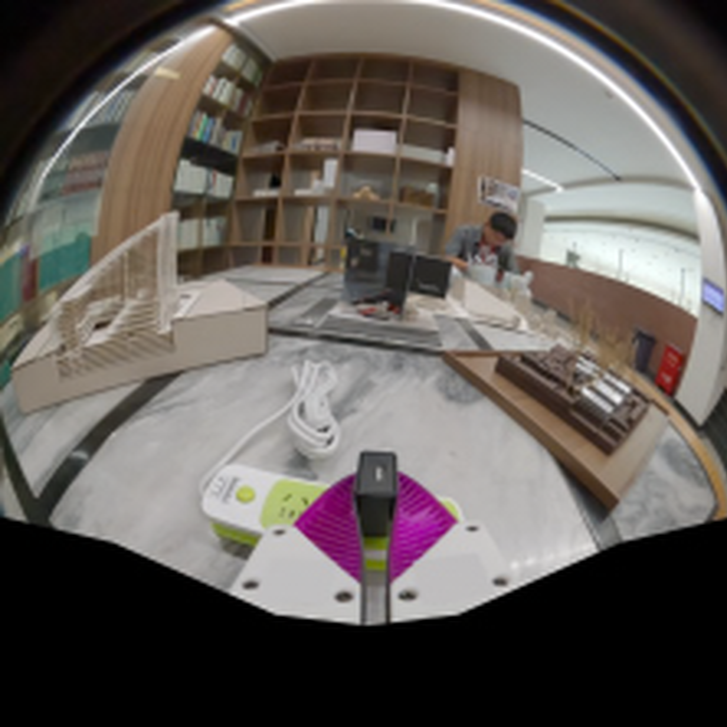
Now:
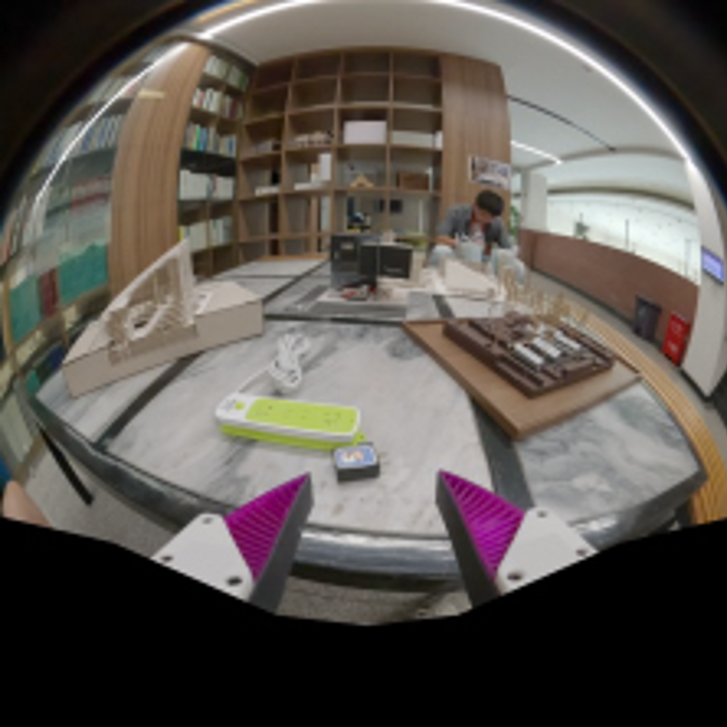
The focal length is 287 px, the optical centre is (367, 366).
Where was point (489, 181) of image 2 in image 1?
[498, 204]
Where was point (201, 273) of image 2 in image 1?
[188, 274]
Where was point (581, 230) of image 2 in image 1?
[572, 259]
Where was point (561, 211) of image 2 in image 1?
[555, 239]
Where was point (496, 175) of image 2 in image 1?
[505, 198]
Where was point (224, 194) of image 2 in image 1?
[221, 192]
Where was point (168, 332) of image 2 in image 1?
[135, 339]
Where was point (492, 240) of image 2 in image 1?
[501, 265]
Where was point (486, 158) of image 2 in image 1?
[496, 180]
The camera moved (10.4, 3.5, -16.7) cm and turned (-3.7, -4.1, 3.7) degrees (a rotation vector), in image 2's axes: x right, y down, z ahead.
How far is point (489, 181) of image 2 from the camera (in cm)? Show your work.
In image 1: (498, 204)
Lens distortion: too large to triangulate
Estimated depth ≈ 226.9 cm
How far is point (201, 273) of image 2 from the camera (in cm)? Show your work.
In image 1: (188, 274)
Lens distortion: too large to triangulate
Estimated depth ≈ 239.4 cm
